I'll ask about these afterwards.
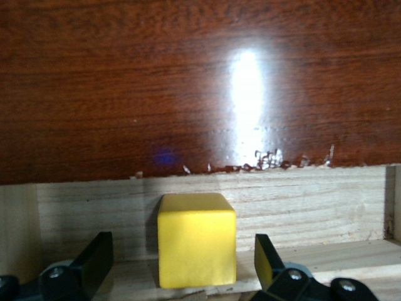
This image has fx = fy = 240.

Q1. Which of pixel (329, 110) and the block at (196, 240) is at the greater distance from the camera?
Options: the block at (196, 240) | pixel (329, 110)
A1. the block at (196, 240)

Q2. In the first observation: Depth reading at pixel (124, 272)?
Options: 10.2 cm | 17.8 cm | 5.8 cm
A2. 17.8 cm

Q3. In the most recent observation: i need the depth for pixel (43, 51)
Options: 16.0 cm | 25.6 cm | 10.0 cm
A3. 10.0 cm

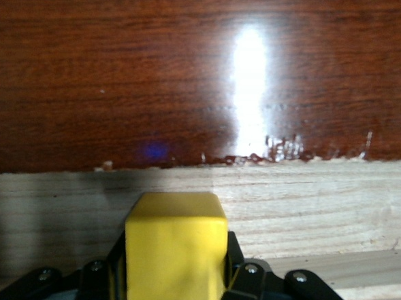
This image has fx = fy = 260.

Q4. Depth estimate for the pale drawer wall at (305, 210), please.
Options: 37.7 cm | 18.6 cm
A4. 18.6 cm

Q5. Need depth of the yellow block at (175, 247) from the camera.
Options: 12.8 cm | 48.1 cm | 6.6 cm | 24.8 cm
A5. 12.8 cm

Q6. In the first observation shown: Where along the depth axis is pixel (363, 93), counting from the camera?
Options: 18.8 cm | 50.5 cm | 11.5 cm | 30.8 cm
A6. 11.5 cm

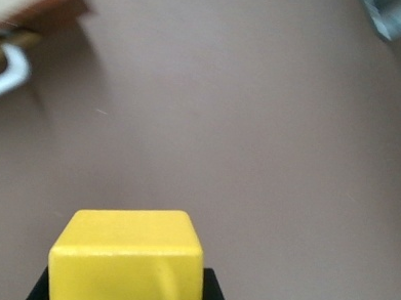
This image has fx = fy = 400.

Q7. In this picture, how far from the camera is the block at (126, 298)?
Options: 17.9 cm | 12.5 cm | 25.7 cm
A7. 12.5 cm

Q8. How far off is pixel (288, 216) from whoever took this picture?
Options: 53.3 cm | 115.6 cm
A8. 53.3 cm

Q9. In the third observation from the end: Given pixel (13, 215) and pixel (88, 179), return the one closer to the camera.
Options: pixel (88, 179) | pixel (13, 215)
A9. pixel (88, 179)

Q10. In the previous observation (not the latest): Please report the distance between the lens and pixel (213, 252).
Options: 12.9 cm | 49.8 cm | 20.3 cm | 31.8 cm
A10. 12.9 cm

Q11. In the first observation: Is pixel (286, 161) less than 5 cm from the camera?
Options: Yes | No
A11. No

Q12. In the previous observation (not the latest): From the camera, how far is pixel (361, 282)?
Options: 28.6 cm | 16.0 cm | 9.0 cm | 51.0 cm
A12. 16.0 cm

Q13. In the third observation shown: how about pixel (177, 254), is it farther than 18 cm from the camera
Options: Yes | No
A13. No

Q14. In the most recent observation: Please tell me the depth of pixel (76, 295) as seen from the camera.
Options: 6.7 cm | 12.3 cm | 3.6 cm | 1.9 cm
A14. 12.3 cm

